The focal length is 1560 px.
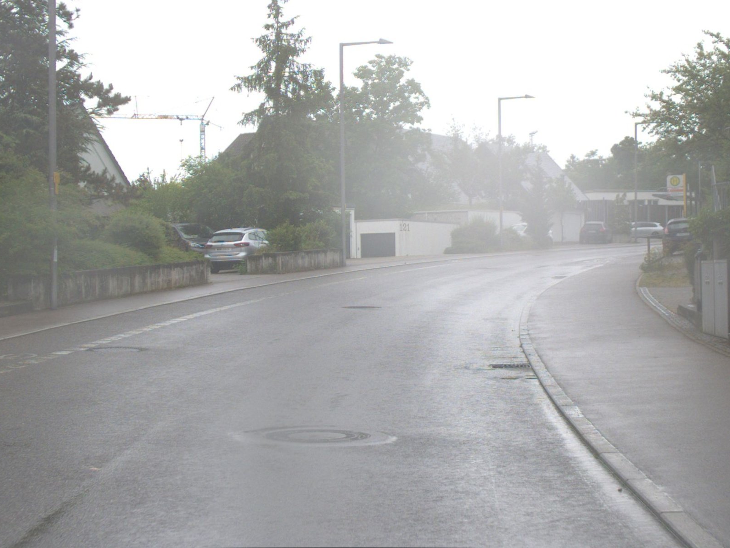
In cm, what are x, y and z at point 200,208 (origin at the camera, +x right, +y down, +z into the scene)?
(-648, -259, 6170)

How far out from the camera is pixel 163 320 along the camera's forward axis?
92.9 feet

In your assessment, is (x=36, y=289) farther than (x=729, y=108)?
Yes

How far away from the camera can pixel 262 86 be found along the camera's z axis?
59.5 metres

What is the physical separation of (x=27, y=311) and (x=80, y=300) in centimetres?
325

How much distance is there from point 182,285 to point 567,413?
25.2 meters

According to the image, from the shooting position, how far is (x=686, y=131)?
78.2 ft

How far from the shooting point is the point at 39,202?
96.4 feet

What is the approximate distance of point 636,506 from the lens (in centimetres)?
938

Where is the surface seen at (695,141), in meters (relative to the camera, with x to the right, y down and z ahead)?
(4.94, -1.97, 23.49)

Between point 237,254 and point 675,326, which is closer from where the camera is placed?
point 675,326

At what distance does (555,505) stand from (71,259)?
71.3ft

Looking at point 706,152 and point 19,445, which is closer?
point 19,445

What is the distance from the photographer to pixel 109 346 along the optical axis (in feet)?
74.0

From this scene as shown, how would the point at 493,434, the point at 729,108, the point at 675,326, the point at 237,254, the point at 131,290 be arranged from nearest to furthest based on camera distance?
the point at 493,434, the point at 729,108, the point at 675,326, the point at 131,290, the point at 237,254

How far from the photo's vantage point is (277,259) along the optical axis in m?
49.8

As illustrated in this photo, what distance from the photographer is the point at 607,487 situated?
33.9ft

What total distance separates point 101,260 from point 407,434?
71.6 ft

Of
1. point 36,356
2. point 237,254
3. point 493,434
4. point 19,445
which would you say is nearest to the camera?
point 19,445

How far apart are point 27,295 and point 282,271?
21029 mm

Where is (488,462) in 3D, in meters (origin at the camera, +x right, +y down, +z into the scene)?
(0.90, 1.36, 11.41)

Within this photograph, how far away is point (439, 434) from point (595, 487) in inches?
109

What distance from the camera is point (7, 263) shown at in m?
29.2
